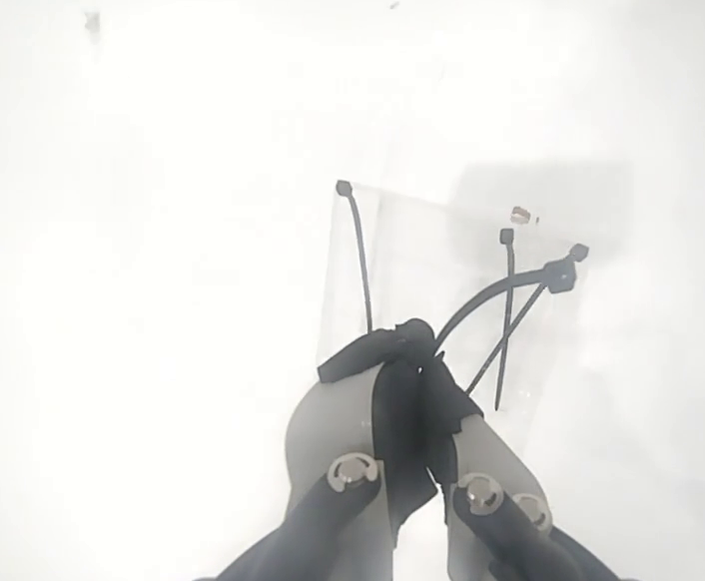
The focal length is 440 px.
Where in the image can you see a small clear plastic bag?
(447, 263)

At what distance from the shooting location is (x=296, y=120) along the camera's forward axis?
0.726 ft

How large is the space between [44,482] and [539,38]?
43.2cm

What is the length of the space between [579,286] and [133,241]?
0.759 ft

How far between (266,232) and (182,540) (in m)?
0.240

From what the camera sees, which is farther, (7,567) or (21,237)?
(7,567)

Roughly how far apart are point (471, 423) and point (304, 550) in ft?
0.165

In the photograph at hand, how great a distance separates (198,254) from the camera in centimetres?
25.8

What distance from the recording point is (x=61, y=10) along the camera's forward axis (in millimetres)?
256

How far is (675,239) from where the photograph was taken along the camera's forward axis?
0.541 ft

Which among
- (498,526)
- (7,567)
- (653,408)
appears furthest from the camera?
(7,567)

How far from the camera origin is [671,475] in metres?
0.177

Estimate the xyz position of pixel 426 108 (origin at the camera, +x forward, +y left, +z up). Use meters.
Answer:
(0.197, -0.033, 0.070)

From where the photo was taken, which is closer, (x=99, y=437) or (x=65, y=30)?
(x=65, y=30)

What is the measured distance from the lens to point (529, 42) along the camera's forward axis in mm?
178

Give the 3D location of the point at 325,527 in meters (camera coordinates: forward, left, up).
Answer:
(0.077, 0.005, -0.045)

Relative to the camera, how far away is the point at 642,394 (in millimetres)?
178

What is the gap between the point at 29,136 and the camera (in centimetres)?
28.1
